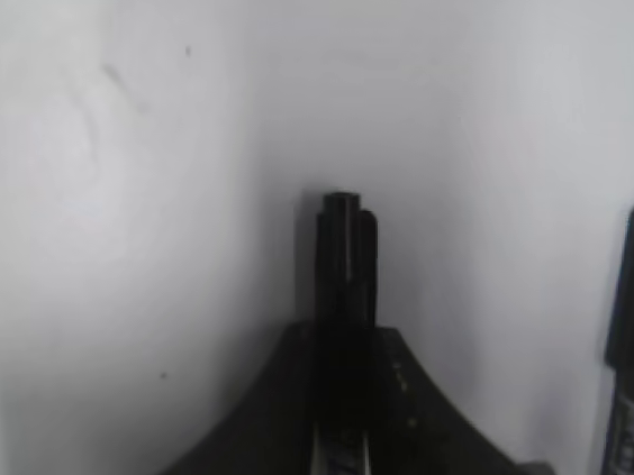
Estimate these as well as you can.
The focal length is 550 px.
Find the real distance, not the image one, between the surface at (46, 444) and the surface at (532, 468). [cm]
10.7 cm

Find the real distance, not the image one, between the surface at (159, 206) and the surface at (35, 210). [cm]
2.2 cm

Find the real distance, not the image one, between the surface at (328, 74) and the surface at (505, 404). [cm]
8.3 cm

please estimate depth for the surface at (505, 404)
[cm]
12.7 cm

